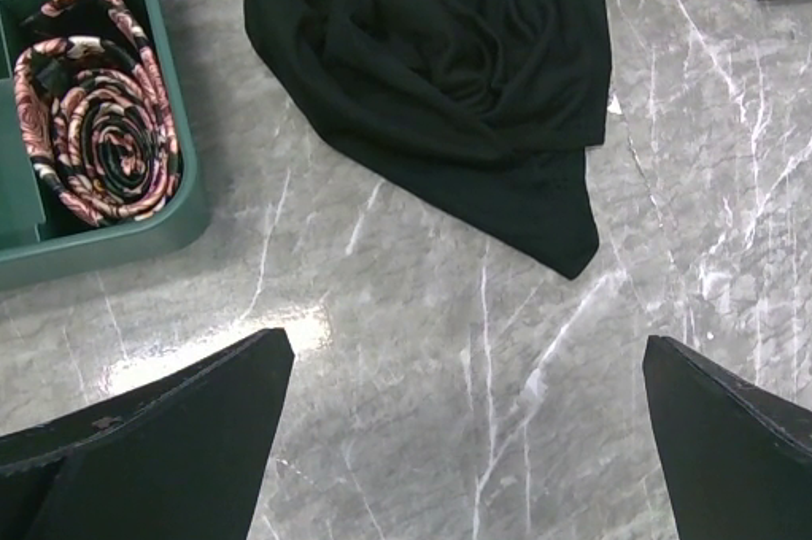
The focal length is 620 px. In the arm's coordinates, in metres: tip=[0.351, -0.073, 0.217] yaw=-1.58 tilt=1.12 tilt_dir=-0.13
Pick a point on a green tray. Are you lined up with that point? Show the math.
Green tray: at (21, 205)
Spot straight below the gripper: (390, 382)
Gap right in the picture ≈ -0.189 m
Gap up in the picture ≈ 0.081 m
Picture right, in the arm's axes = (cos(yaw), sin(yaw)) = (cos(-1.58), sin(-1.58)) = (-0.009, -1.000)
Picture up, in the arm's axes = (-sin(yaw), cos(yaw)) = (1.000, -0.009)
Move = gap right * picture right + gap up * picture up = -0.189 * (-0.009, -1.000) + 0.081 * (1.000, -0.009) = (0.083, 0.188) m
New position = tip + move = (0.351, -0.073) + (0.083, 0.188) = (0.434, 0.115) m
Length of the move = sqrt(0.083^2 + 0.188^2) = 0.206 m
Lined up (within 0.02 m)? 0.206 >= 0.02, so no
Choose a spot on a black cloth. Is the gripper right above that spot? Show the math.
Black cloth: at (426, 21)
Spot straight below the gripper: (390, 382)
Gap right in the picture ≈ 0.005 m
Gap up in the picture ≈ 0.191 m
Picture right, in the arm's axes = (cos(yaw), sin(yaw)) = (cos(-1.58), sin(-1.58)) = (-0.009, -1.000)
Picture up, in the arm's axes = (-sin(yaw), cos(yaw)) = (1.000, -0.009)
Move = gap right * picture right + gap up * picture up = 0.005 * (-0.009, -1.000) + 0.191 * (1.000, -0.009) = (0.191, -0.007) m
New position = tip + move = (0.351, -0.073) + (0.191, -0.007) = (0.542, -0.080) m
Length of the move = sqrt(0.191^2 + (-0.007)^2) = 0.191 m
Lined up (within 0.02 m)? 0.191 >= 0.02, so no
